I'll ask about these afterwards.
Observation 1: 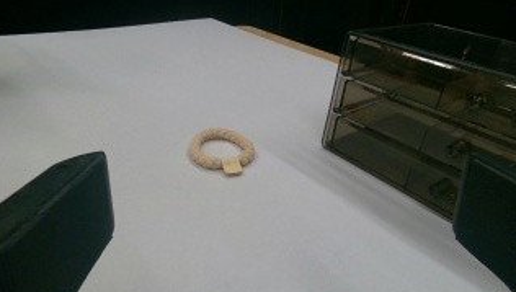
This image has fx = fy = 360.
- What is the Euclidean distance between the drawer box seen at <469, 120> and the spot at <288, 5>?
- 1.583 meters
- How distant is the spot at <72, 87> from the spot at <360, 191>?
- 0.321 meters
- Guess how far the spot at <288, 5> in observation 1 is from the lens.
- 1.669 meters
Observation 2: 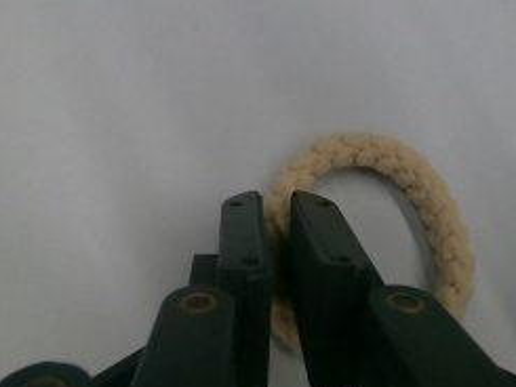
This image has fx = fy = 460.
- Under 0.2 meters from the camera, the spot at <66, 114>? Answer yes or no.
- yes
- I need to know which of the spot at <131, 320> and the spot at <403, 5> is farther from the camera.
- the spot at <403, 5>
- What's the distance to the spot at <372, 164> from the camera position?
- 0.105 meters
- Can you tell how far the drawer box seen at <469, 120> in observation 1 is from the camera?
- 0.225 meters
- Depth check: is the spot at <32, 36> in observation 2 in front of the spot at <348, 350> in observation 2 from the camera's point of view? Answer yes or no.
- no
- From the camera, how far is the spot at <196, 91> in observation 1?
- 0.406 meters
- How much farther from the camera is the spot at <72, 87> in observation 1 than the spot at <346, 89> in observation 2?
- 0.263 meters
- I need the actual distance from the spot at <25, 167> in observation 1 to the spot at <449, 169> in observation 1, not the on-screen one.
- 0.301 meters
